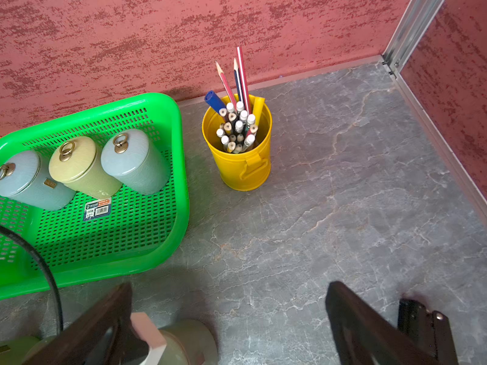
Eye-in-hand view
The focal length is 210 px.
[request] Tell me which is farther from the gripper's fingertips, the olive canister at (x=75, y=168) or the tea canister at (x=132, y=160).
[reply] The olive canister
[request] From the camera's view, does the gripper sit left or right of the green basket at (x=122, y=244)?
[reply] Right
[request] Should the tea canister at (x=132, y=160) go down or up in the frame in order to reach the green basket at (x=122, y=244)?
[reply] Down
